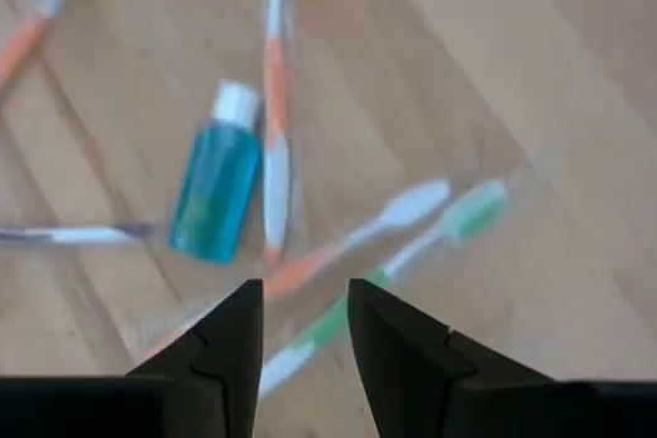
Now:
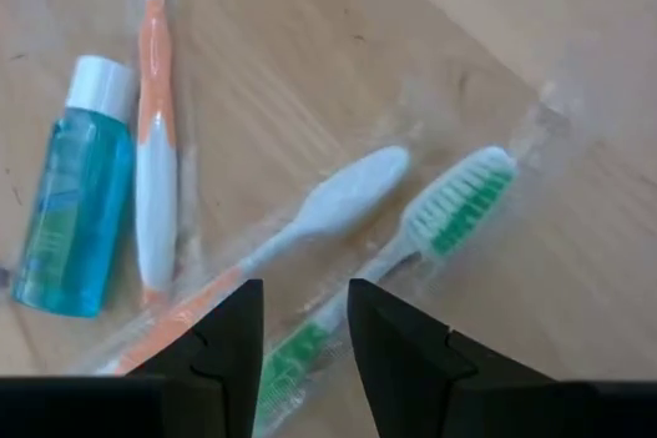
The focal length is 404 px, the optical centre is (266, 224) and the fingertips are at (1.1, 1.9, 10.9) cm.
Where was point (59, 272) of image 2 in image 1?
[211, 233]
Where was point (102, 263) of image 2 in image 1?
[237, 228]
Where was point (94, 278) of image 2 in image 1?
[228, 236]
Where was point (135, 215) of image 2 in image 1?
[263, 197]
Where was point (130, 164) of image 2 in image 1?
[257, 159]
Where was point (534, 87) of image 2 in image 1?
[523, 150]
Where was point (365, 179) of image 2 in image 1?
[421, 198]
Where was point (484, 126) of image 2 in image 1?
[493, 168]
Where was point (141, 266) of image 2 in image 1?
[266, 231]
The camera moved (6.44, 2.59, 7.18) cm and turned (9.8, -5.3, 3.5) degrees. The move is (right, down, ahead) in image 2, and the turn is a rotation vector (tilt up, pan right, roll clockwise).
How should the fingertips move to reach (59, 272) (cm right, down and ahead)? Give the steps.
Match in image 1: (211, 233)
Lens distortion: small
Without the rotation = (211, 233) rotated by (-9.8, 5.3, -3.5) degrees = (251, 305)
Disparity in x = 251 − 59 = 192 px
Pixels from centre = 251 − 266 = -15 px
Depth = (focal length × move right − pixels from centre × move ahead) / disparity = (404 × 6.44 − (-15) × 7.18) / 192 = (2601.76 − (-107.7)) / 192 = 2709.46 / 192 = 14.1 cm
Right of the camera = (x − centre x) × depth / focal length = (59 − 266) × 14.1 / 404 = -7.2 cm
Down from the camera = (y − centre y) × depth / focal length = (272 − 224) × 14.1 / 404 = 1.7 cm
Offset = (right, down, depth) − fingertips = (-7.2, 1.7, 14.1) − (1.1, 1.9, 10.9) = (-8.3, -0.2, 3.2) cm
Would closing now pinch that exact spot? no
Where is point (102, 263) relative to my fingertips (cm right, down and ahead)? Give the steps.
Match in image 1: (237, 228)
Lens distortion: small
Without the rotation = (237, 228) rotated by (-9.8, 5.3, -3.5) degrees = (277, 298)
Disparity in x = 277 − 102 = 175 px
Pixels from centre = 277 − 266 = 11 px
Depth = (focal length × move right − pixels from centre × move ahead) / disparity = (404 × 6.44 − 11 × 7.18) / 175 = (2601.76 − 78.98) / 175 = 2522.78 / 175 = 14.4 cm
Right of the camera = (x − centre x) × depth / focal length = (102 − 266) × 14.4 / 404 = -5.8 cm
Down from the camera = (y − centre y) × depth / focal length = (263 − 224) × 14.4 / 404 = 1.4 cm
Offset = (right, down, depth) − fingertips = (-5.8, 1.4, 14.4) − (1.1, 1.9, 10.9) = (-6.9, -0.5, 3.5) cm
Would closing now pinch that exact spot? no
